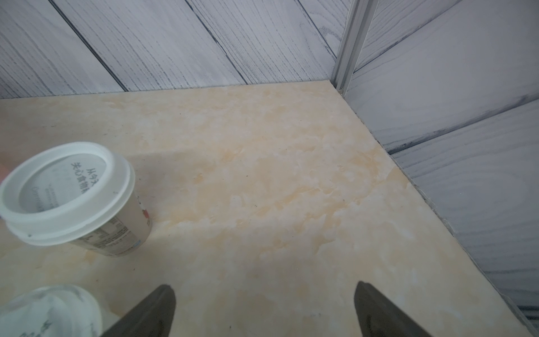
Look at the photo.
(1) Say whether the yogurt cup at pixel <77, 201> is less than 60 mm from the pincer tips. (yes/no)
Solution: No
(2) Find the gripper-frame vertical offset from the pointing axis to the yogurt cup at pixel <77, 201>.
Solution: Up: 24 mm
